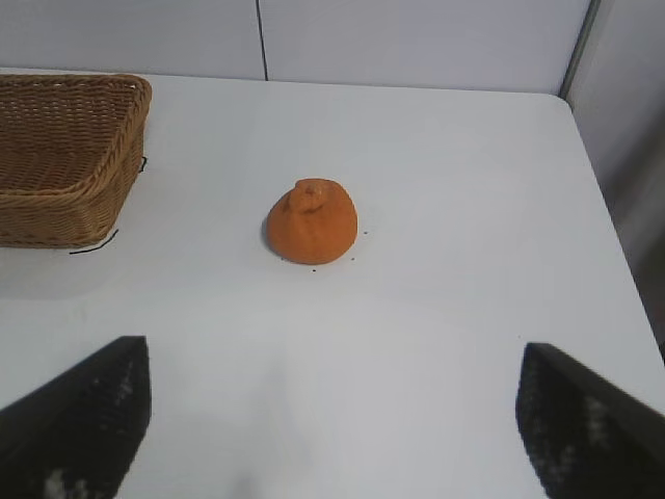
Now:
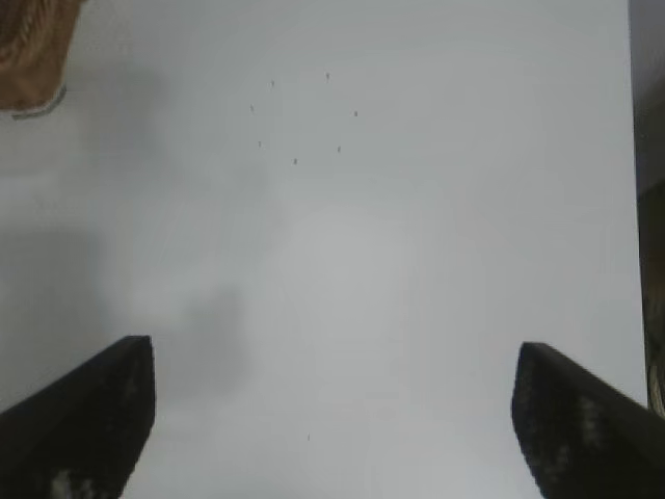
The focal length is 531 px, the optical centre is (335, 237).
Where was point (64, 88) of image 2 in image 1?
[117, 230]
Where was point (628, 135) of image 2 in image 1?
[615, 237]
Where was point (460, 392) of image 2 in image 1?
[499, 473]
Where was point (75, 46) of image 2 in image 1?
[129, 200]
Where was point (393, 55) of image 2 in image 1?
[395, 190]
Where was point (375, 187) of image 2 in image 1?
[390, 288]
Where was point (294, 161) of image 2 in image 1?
[314, 272]
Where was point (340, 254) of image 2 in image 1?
[361, 346]
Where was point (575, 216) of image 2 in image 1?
[582, 303]
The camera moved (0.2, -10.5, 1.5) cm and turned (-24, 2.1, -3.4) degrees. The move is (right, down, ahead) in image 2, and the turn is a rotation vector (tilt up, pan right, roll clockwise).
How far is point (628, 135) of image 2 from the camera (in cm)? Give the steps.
Match in image 1: (615, 237)
Lens distortion: small
Without the rotation = (615, 237) rotated by (24, -2.1, 3.4) degrees = (620, 21)
Shift in y = 21 − 135 = -114 px
Pixels from centre = 21 − 237 = -216 px
Depth = (focal length × move down − pixels from centre × move ahead) / shift = (531 × (-10.5) − (-216) × 1.5) / (-114) = (-5575.5 − (-324)) / (-114) = -5251.5 / (-114) = 46.1 cm
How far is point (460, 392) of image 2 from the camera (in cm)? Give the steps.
Match in image 1: (499, 473)
Lens distortion: small
Without the rotation = (499, 473) rotated by (24, -2.1, 3.4) degrees = (458, 243)
Shift in y = 243 − 392 = -149 px
Pixels from centre = 243 − 237 = 6 px
Depth = (focal length × move down − pixels from centre × move ahead) / shift = (531 × (-10.5) − 6 × 1.5) / (-149) = (-5575.5 − 9) / (-149) = -5584.5 / (-149) = 37.5 cm
